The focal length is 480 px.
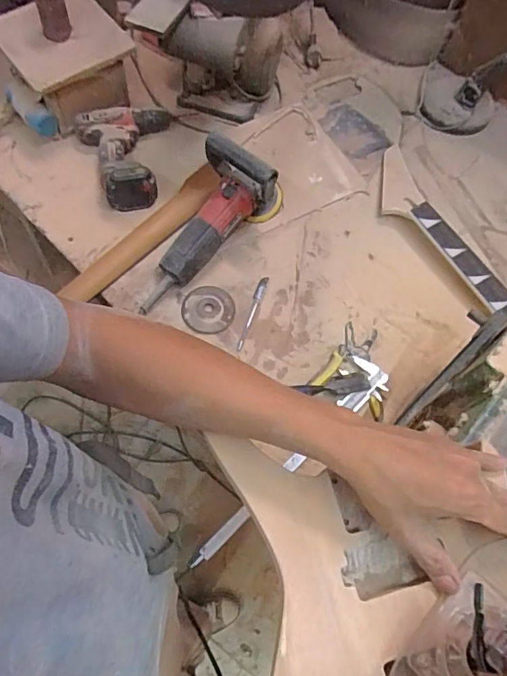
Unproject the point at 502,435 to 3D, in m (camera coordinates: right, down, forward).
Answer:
(0.242, 0.097, 0.477)

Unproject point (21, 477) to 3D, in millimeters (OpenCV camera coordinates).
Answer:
(-153, 92, 300)

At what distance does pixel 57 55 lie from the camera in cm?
85.0

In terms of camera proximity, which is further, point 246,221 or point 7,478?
point 246,221

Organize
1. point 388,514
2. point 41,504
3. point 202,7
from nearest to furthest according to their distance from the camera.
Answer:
point 41,504
point 388,514
point 202,7

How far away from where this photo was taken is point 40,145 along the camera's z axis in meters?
0.918

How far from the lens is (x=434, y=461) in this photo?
0.358m

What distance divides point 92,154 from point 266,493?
2.507 feet

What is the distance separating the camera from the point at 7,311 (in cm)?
30.7

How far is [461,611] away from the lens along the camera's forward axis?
36.3 centimetres

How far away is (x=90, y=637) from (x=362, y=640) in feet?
0.675

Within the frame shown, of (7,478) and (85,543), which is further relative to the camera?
(85,543)

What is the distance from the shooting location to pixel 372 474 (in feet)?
1.143

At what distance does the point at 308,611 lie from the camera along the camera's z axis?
361 millimetres

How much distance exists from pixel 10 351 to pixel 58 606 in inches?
6.98

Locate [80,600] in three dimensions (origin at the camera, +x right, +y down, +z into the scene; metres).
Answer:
(-0.126, 0.192, 0.329)

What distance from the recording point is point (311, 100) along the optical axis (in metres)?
1.011

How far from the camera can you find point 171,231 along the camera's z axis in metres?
0.816

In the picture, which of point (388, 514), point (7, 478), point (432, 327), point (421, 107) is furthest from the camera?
point (421, 107)

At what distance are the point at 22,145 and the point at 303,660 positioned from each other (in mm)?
960

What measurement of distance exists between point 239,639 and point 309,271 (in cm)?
97.8

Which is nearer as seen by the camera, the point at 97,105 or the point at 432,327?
the point at 432,327

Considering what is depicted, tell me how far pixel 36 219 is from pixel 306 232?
0.487 meters
